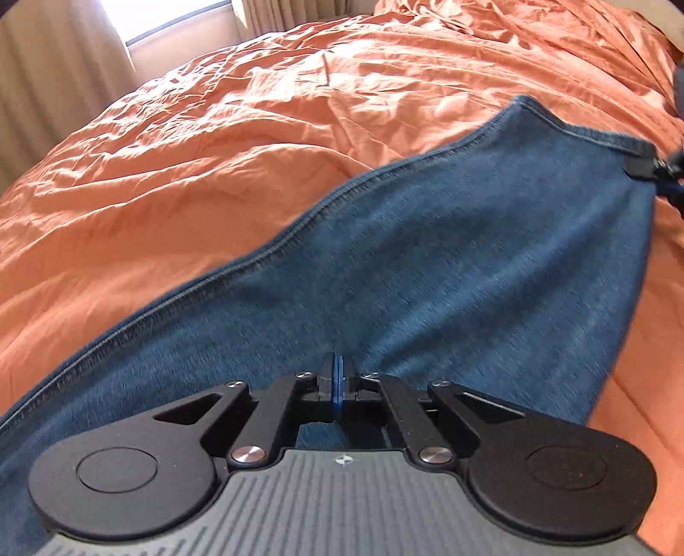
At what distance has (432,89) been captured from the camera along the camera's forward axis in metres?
0.34

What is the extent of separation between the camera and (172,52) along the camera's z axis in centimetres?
103.6

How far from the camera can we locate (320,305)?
0.18 meters

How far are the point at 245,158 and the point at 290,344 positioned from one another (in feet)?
0.53

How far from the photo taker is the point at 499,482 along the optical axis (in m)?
0.05

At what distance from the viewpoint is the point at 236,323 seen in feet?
0.57

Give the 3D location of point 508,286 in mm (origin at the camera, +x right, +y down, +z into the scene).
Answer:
(96, 1, 167)

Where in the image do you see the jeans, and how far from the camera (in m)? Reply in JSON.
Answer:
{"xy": [449, 273], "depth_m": 0.178}

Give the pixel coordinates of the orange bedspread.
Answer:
[214,164]

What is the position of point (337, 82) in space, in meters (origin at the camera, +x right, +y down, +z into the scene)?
(-0.008, -0.282, 0.382)

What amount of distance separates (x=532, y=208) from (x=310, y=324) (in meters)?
0.17

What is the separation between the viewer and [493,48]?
425 millimetres

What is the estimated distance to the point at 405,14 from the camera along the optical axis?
632mm

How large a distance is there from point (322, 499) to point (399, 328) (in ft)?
0.40

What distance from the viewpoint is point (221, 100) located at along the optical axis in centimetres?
41.3

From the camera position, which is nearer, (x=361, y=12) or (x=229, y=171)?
(x=229, y=171)

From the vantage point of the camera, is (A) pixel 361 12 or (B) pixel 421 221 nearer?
(B) pixel 421 221

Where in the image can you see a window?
(171,18)

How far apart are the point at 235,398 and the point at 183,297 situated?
0.12m

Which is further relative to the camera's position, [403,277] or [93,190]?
[93,190]
